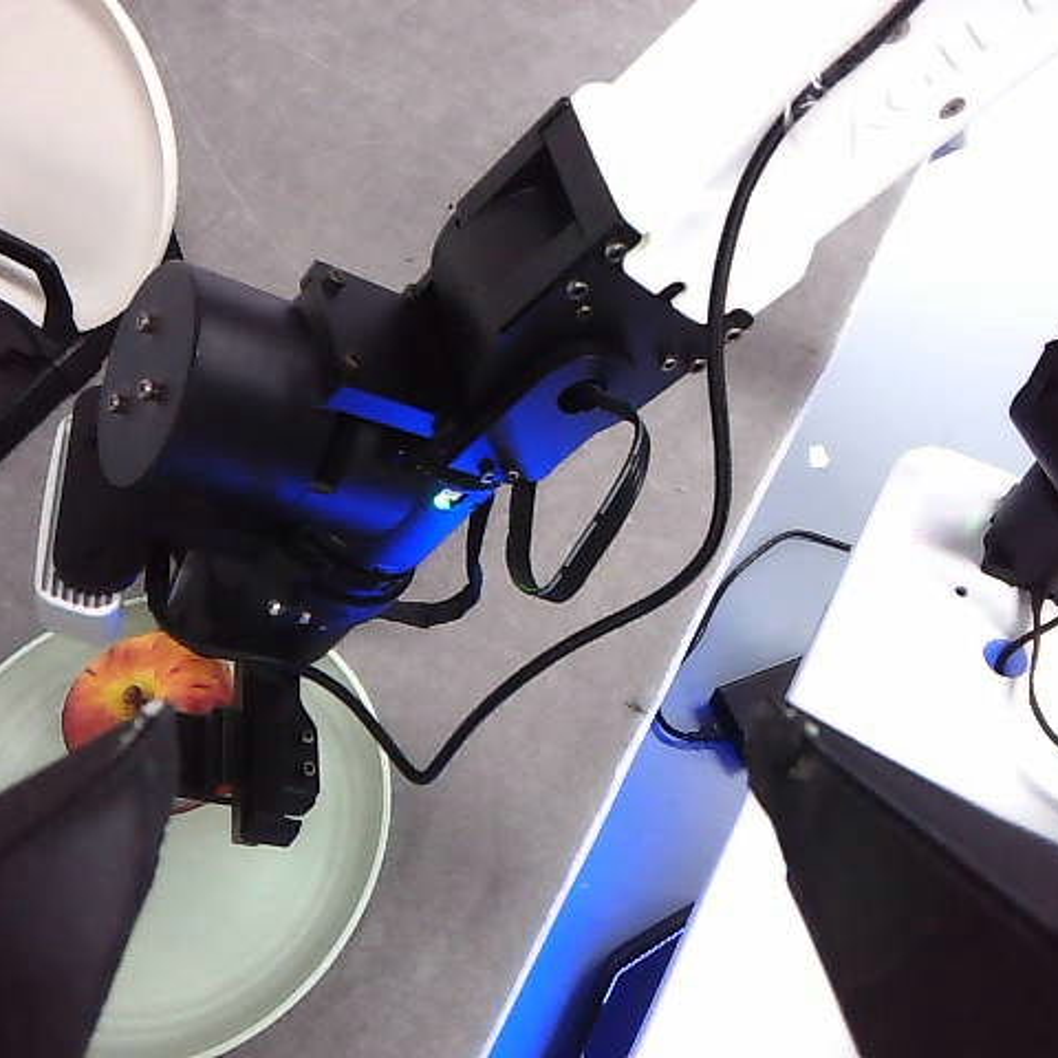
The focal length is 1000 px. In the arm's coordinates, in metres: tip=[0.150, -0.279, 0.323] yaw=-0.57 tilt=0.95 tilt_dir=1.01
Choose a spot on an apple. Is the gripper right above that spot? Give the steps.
Apple: at (109, 686)
Going straight down, the gripper lands at: (480, 1050)
Error right in the image ~ -0.139 m
Error up in the image ~ 0.114 m
Image right, in the arm's axes = (cos(yaw), sin(yaw)) = (cos(-0.57), sin(-0.57)) = (0.842, -0.540)
Image up, in the arm's axes = (-sin(yaw), cos(yaw)) = (0.540, 0.842)
Move = error right * image right + error up * image up = -0.139 * (0.842, -0.540) + 0.114 * (0.540, 0.842) = (-0.055, 0.171) m
Target = tip + move = (0.150, -0.279) + (-0.055, 0.171) = (0.095, -0.108) m
Length of the move = sqrt((-0.055)**2 + 0.171**2) = 0.180 m
Lined up (within 0.02 m)? 0.180 >= 0.02, so no
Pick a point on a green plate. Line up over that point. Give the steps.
Green plate: at (276, 924)
Going straight down, the gripper lands at: (480, 1050)
Error right in the image ~ -0.082 m
Error up in the image ~ 0.044 m
Image right, in the arm's axes = (cos(yaw), sin(yaw)) = (cos(-0.57), sin(-0.57)) = (0.842, -0.540)
Image up, in the arm's axes = (-sin(yaw), cos(yaw)) = (0.540, 0.842)
Move = error right * image right + error up * image up = -0.082 * (0.842, -0.540) + 0.044 * (0.540, 0.842) = (-0.045, 0.081) m
Target = tip + move = (0.150, -0.279) + (-0.045, 0.081) = (0.105, -0.198) m
Length of the move = sqrt((-0.045)**2 + 0.081**2) = 0.093 m
Lined up before moving (within 0.02 m)? 0.093 >= 0.02, so no
